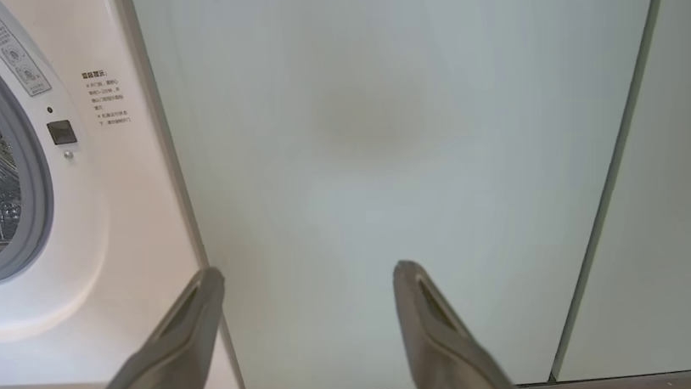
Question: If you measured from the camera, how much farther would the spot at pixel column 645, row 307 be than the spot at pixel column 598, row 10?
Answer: 15.8 centimetres

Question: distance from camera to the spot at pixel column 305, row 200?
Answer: 40.7 centimetres

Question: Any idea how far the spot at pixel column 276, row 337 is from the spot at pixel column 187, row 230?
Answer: 17.6 centimetres

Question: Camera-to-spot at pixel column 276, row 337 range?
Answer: 49.0 centimetres

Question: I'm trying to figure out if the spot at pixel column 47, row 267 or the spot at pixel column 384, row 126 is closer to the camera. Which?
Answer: the spot at pixel column 384, row 126

